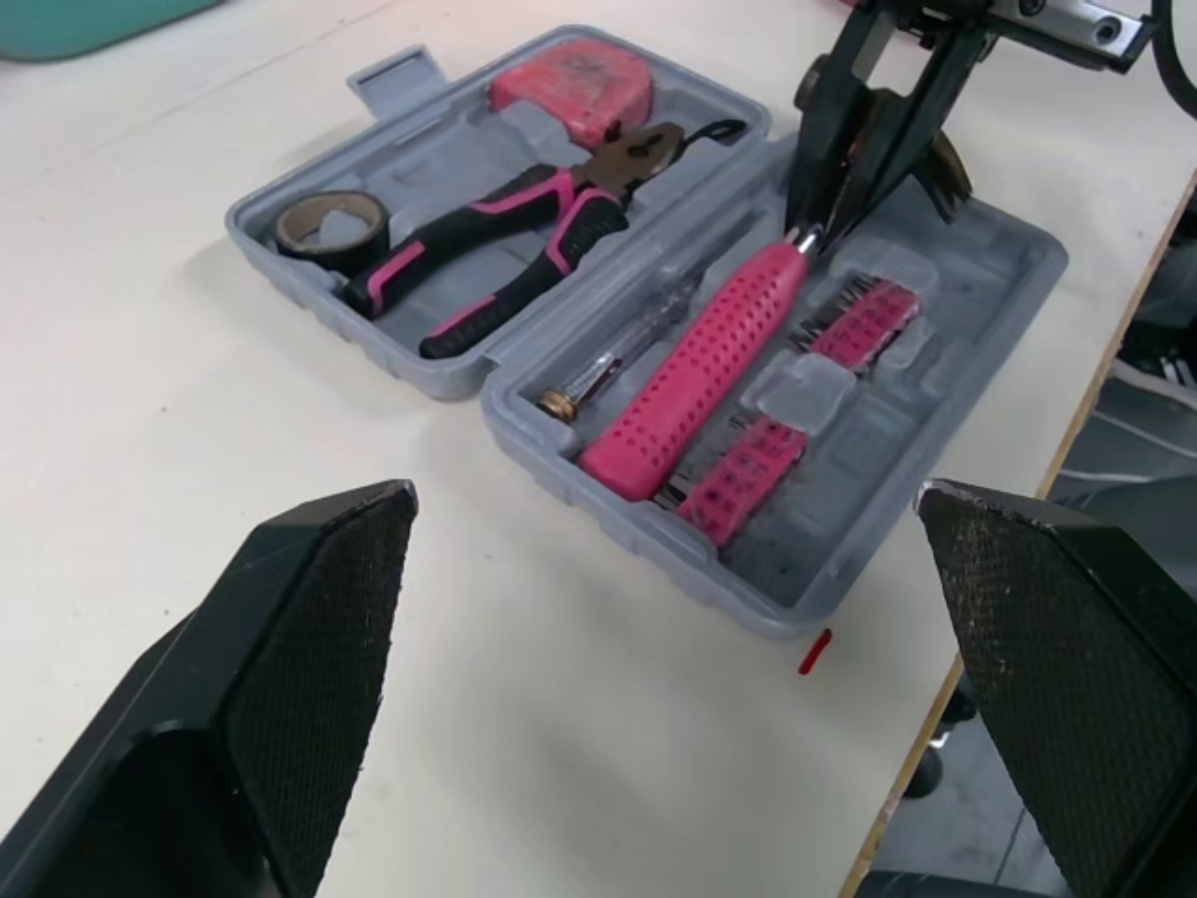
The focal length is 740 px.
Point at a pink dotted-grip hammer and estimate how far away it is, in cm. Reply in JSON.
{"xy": [638, 449], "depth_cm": 22.0}
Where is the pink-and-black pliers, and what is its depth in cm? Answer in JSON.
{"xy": [588, 195], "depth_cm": 28.6}
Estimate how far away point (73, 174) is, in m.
0.313
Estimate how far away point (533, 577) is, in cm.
21.7
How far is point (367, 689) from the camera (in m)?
0.084
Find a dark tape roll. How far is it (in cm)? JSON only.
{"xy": [296, 223], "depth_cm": 28.0}
